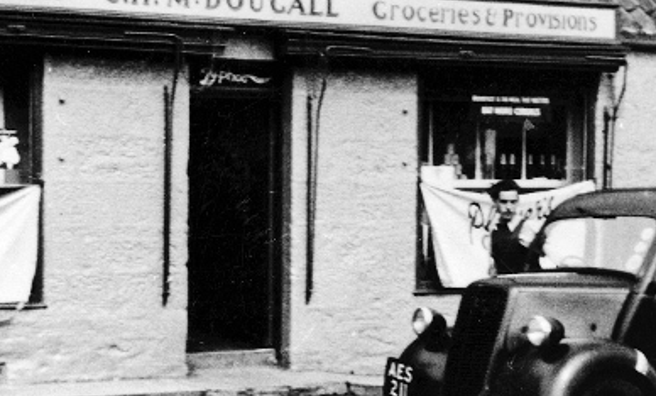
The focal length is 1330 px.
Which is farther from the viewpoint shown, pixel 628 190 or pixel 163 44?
pixel 163 44

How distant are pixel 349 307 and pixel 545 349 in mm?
4195

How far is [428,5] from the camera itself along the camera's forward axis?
11911mm

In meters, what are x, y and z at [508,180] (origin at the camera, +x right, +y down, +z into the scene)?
(1.73, -0.17, 12.85)

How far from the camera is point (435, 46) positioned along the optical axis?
12046mm

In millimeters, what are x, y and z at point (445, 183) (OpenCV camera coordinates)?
(1104, -137, 12535)

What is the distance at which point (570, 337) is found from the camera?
8.14m

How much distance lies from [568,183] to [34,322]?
538 cm

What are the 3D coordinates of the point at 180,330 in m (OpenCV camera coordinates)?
(-1.27, 1.14, 11.43)

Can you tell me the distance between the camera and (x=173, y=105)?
37.0 ft

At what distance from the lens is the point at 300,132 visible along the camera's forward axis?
38.9ft

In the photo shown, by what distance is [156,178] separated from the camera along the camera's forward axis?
37.0ft

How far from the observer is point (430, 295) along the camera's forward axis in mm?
12446

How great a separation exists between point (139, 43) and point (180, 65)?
448mm

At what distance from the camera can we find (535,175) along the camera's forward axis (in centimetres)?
1305

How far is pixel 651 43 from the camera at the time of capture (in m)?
13.1

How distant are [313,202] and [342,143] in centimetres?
62

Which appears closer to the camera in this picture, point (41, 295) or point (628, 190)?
point (628, 190)

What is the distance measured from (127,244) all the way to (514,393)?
14.2ft

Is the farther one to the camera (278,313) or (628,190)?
(278,313)

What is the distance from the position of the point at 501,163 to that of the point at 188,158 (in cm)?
318
